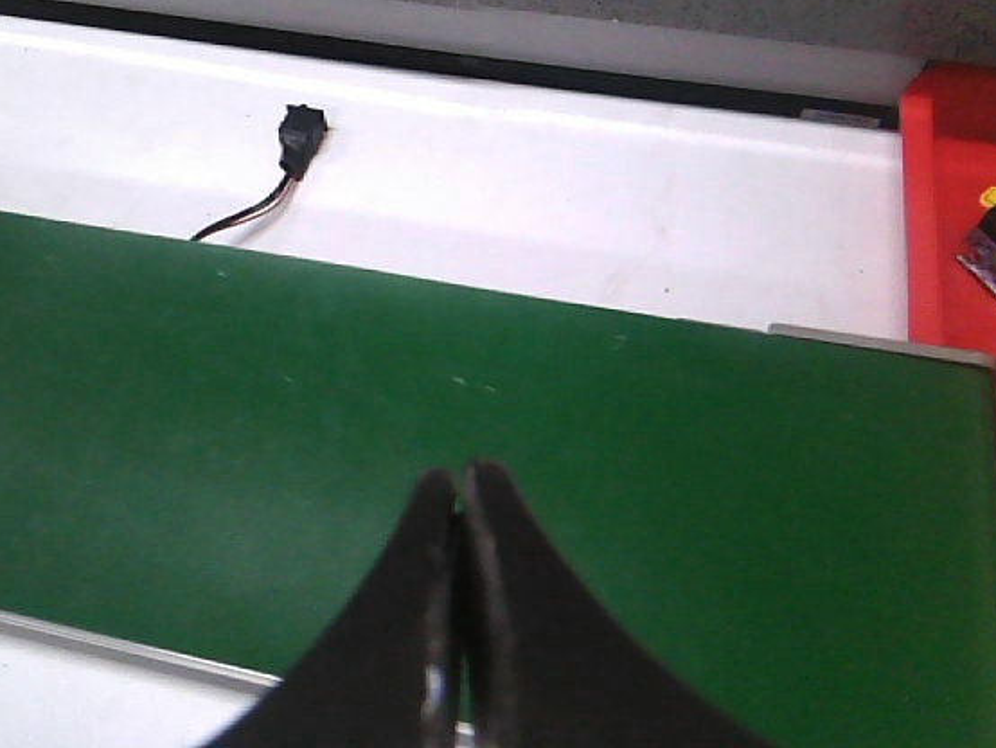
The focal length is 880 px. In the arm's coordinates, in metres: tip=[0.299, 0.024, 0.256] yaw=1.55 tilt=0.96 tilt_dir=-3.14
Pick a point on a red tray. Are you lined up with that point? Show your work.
Red tray: at (969, 117)
Going straight down, the gripper lands at: (504, 745)
Offset right in the image ≈ 0.234 m
Offset up in the image ≈ 0.273 m
Image right, in the arm's axes = (cos(yaw), sin(yaw)) = (cos(1.55), sin(1.55)) = (0.021, 1.000)
Image up, in the arm's axes = (-sin(yaw), cos(yaw)) = (-1.000, 0.021)
Move = offset right * image right + offset up * image up = 0.234 * (0.021, 1.000) + 0.273 * (-1.000, 0.021) = (-0.268, 0.240) m
Target = tip + move = (0.299, 0.024) + (-0.268, 0.240) = (0.031, 0.264) m
Distance to move = sqrt((-0.268)^2 + 0.240^2) = 0.360 m
Lined up (within 0.02 m)? 0.360 >= 0.02, so no
